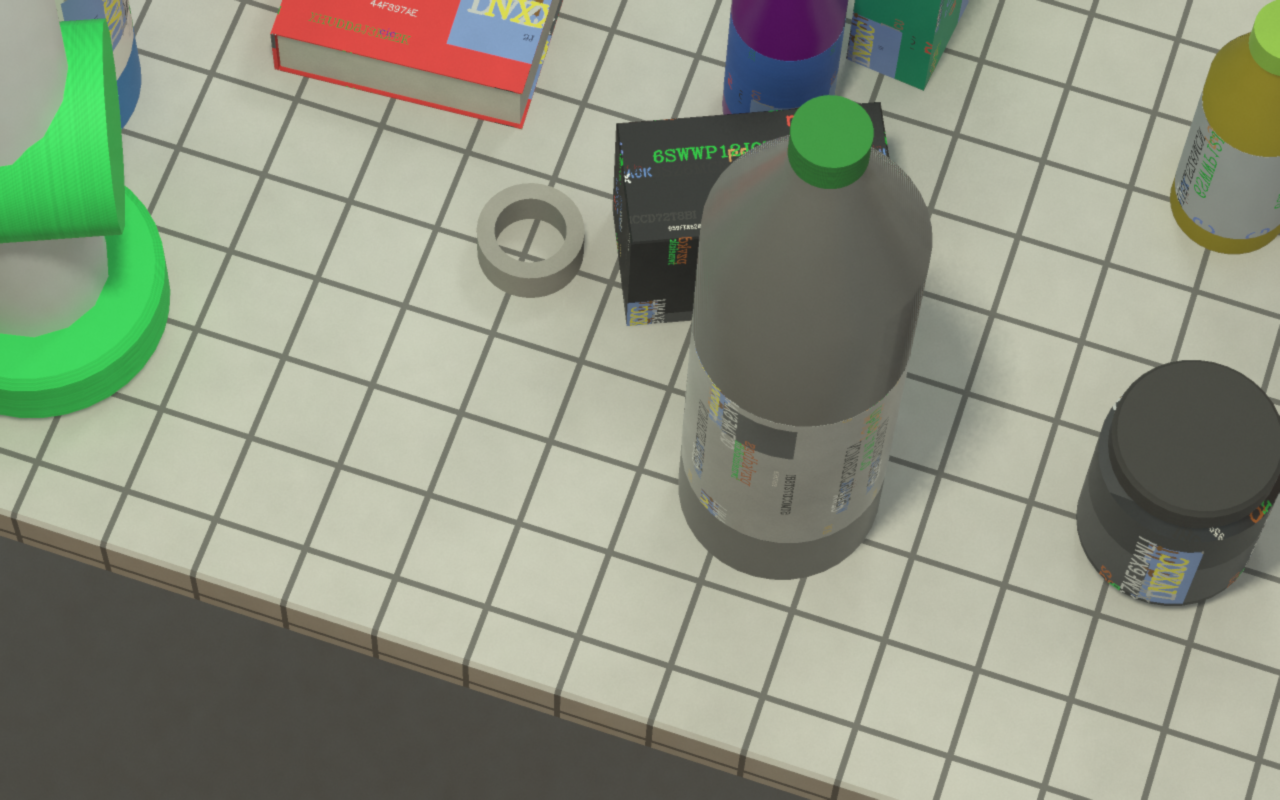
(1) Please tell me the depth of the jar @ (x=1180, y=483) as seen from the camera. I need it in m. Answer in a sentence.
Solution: Measured from the camera, the jar @ (x=1180, y=483) is 1.5 m away.
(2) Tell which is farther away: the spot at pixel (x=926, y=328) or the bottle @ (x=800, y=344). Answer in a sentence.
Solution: Out of the spot at pixel (x=926, y=328) and the bottle @ (x=800, y=344), the one further from the camera is the spot at pixel (x=926, y=328).
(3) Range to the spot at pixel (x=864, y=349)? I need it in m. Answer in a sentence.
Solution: The camera is separated from the spot at pixel (x=864, y=349) by 1.4 m.
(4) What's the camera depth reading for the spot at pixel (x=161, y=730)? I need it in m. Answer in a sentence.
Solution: From the lens, the spot at pixel (x=161, y=730) is about 2.5 m away.
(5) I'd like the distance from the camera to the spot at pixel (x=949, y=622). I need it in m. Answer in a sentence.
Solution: The spot at pixel (x=949, y=622) lies at roughly 1.6 m from the camera.
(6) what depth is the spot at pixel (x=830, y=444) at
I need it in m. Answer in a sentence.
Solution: In this image, the depth of the spot at pixel (x=830, y=444) is roughly 1.5 m.
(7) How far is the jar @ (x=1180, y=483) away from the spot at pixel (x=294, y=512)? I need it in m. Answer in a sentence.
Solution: The real-world distance between the jar @ (x=1180, y=483) and the spot at pixel (x=294, y=512) is approximately 0.4 m.
